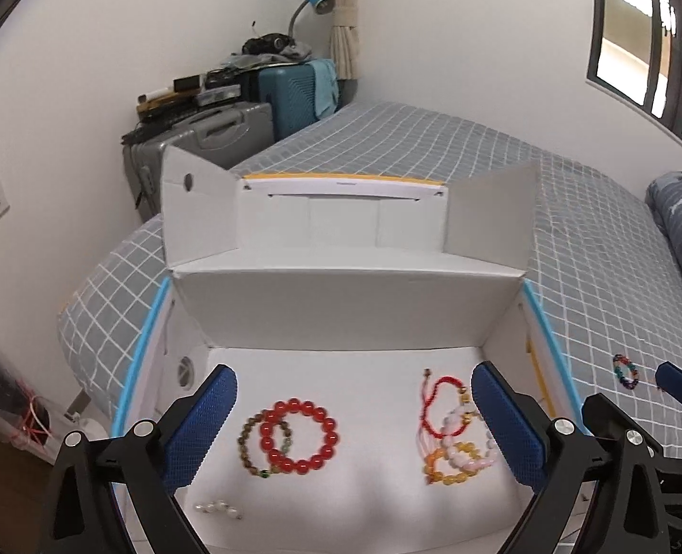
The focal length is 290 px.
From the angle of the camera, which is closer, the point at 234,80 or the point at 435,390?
the point at 435,390

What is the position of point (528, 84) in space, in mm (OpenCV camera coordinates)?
(710, -760, 770)

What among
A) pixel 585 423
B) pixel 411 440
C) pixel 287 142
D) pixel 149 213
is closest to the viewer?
pixel 585 423

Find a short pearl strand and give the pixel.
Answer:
(218, 508)

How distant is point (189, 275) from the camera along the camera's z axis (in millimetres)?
229

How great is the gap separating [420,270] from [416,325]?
0.241ft

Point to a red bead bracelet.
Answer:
(304, 440)

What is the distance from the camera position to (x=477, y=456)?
8.76 inches

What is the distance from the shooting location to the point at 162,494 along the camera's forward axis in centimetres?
4.2

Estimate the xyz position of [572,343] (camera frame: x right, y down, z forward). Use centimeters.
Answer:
(33.5, 9.4, 31.9)

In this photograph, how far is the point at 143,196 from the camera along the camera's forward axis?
0.663 metres

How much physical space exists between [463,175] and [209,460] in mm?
827

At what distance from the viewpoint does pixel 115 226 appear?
70.1cm

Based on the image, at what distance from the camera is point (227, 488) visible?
199mm

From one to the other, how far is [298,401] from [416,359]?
0.444ft

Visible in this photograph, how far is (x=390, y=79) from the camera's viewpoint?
3.385ft

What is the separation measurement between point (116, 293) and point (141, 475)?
16.53 inches

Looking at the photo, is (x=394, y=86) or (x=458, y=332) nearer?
(x=458, y=332)

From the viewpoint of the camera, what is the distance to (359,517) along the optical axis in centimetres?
18.8
